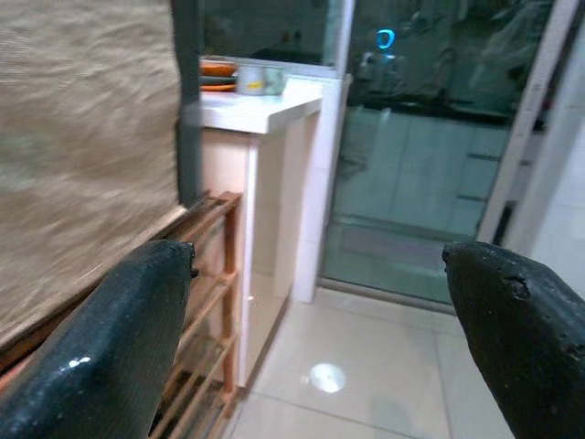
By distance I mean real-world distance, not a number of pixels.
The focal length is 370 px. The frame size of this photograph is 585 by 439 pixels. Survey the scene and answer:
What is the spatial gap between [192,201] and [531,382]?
21.68 inches

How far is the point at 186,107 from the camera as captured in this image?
0.503m

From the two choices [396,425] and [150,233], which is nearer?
[150,233]

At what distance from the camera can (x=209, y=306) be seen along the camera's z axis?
71.5 centimetres

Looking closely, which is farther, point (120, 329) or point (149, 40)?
point (149, 40)

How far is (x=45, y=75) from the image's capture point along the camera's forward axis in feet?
0.947

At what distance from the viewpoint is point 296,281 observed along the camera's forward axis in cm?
128.7

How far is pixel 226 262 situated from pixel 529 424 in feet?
2.388

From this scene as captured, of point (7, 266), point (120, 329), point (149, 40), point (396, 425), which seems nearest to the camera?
point (120, 329)

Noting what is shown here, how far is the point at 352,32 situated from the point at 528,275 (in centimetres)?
108.0

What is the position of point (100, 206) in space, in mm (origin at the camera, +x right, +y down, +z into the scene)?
(-198, -10, 372)

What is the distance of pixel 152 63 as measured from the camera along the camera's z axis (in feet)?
1.350

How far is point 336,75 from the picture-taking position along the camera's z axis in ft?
3.428

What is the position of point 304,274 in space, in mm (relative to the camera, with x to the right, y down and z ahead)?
(42, 207, 1276)

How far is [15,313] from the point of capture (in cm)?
30.1

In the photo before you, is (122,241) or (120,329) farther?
(122,241)

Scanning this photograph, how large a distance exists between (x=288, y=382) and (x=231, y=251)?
0.485 metres

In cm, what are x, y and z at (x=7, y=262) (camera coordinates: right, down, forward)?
(-22.8, 3.8, 28.9)

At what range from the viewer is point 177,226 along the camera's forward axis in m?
0.535

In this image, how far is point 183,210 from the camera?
1.776ft

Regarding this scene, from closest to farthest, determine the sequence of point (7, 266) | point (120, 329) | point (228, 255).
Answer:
point (120, 329), point (7, 266), point (228, 255)

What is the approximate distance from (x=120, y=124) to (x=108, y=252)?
138 mm
